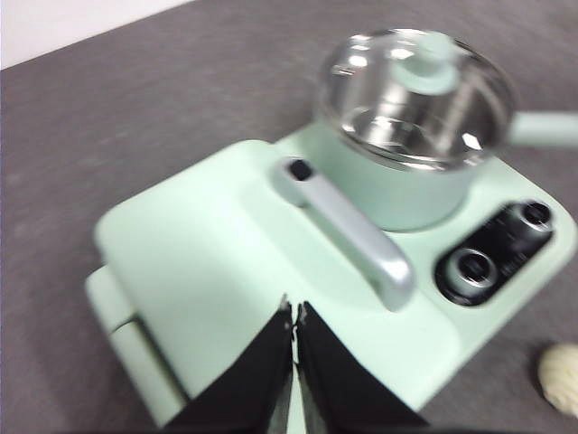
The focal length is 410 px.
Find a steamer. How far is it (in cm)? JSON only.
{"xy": [406, 193], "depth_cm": 31.7}
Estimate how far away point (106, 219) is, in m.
0.33
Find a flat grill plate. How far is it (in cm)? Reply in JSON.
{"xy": [227, 262], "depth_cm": 30.5}
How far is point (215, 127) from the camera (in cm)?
50.6
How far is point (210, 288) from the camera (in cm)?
29.4
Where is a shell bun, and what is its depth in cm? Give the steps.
Position in the image: (562, 374)
Opposite edges: (557, 344), (557, 409)
Span in the image = 409 − 344 = 65 px
Actual span ≈ 5.0 cm
Depth = focal length × actual span ÷ span in the image = 410 × 5.0 ÷ 65 = 31.5 cm
